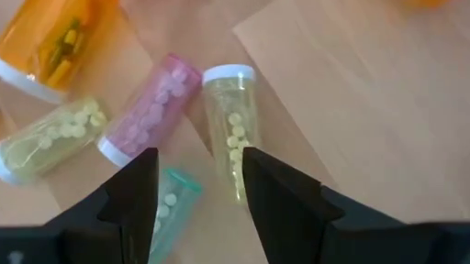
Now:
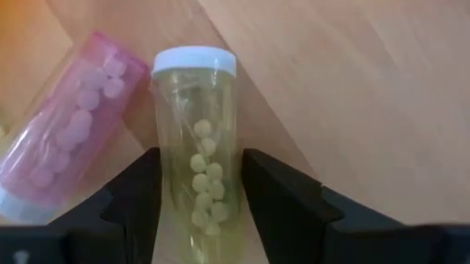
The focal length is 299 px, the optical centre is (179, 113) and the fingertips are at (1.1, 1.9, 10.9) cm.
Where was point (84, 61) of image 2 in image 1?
[160, 73]
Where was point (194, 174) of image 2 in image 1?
[230, 149]
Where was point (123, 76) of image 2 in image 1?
[185, 82]
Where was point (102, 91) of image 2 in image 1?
[171, 91]
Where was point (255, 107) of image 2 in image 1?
[273, 104]
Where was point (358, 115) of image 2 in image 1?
[347, 114]
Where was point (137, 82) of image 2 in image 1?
[194, 85]
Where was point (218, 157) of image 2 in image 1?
[246, 137]
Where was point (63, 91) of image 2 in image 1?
[147, 92]
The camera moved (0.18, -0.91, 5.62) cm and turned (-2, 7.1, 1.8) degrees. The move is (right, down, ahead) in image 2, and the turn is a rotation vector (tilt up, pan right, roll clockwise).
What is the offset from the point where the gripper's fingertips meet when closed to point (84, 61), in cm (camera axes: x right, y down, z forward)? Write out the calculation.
In image 1: (160, 73)
Lens distortion: small
With the camera's turn undone = (160, 73) rotated by (2, -7.1, -1.8) degrees = (121, 63)
Disparity in x = 121 - 84 = 37 px
Pixels from centre = 121 - 179 = -58 px
Depth = (focal length * move right - pixels from centre * move ahead) / disparity = (299 * 0.18 - (-58) * 5.62) / 37 = (53.82 - (-325.96)) / 37 = 379.78 / 37 = 10.3 cm
Right of the camera = (x - centre x) * depth / focal length = (84 - 179) * 10.3 / 299 = -3.3 cm
Down from the camera = (y - centre y) * depth / focal length = (61 - 113) * 10.3 / 299 = -1.8 cm
Offset = (right, down, depth) - fingertips = (-3.3, -1.8, 10.3) - (1.1, 1.9, 10.9) = (-4.4, -3.7, -0.6) cm
Would the fingertips close on that exact spot? no
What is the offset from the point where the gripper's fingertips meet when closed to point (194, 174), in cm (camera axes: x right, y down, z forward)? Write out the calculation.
In image 1: (230, 149)
Lens distortion: small
With the camera's turn undone = (230, 149) rotated by (2, -7.1, -1.8) degrees = (193, 137)
Disparity in y = 137 - 174 = -37 px
Pixels from centre = 137 - 113 = 24 px
Depth = (focal length * move down - pixels from centre * move ahead) / disparity = (299 * (-0.91) - 24 * 5.62) / (-37) = (-272.09 - 134.88) / (-37) = -406.97 / (-37) = 11.0 cm
Right of the camera = (x - centre x) * depth / focal length = (194 - 179) * 11.0 / 299 = 0.6 cm
Down from the camera = (y - centre y) * depth / focal length = (174 - 113) * 11.0 / 299 = 2.2 cm
Offset = (right, down, depth) - fingertips = (0.6, 2.2, 11.0) - (1.1, 1.9, 10.9) = (-0.5, 0.3, 0.1) cm
Would the fingertips close on that exact spot? yes
